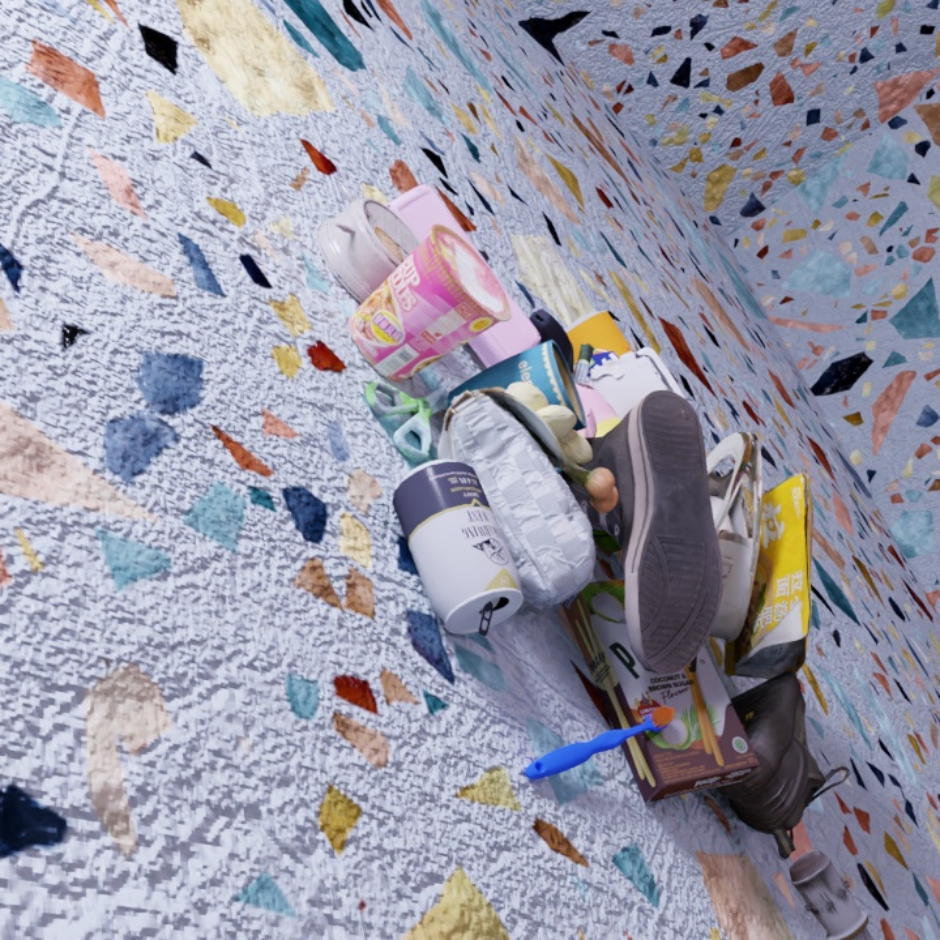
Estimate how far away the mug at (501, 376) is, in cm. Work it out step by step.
Opposite edges: (450, 392), (579, 418)
Real size ≈ 11.3 cm
Size in the image = √((579 − 450)² + (418 − 392)²) = 132 px
Focal length ≈ 1200 px
Distance = focal length × real size ÷ size in the image = 1200 × 11.3 ÷ 132 = 102.7 cm
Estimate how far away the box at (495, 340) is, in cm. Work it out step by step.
Opposite edges: (405, 190), (516, 355)
Real size ≈ 20.1 cm
Size in the image = √((516 − 405)² + (355 − 190)²) = 199 px
Distance = focal length × real size ÷ size in the image = 1200 × 20.1 ÷ 199 = 121.2 cm
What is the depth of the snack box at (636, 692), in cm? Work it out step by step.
Opposite edges: (614, 580), (705, 789)
Real size ≈ 19.1 cm
Size in the image = √((705 − 614)² + (789 − 580)²) = 228 px
Distance = focal length × real size ÷ size in the image = 1200 × 19.1 ÷ 228 = 100.5 cm
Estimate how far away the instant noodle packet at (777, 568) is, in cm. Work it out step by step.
Opposite edges: (791, 476), (765, 679)
Real size ≈ 20.4 cm
Size in the image = √((791 − 765)² + (679 − 476)²) = 205 px
Distance = focal length × real size ÷ size in the image = 1200 × 20.4 ÷ 205 = 119.4 cm
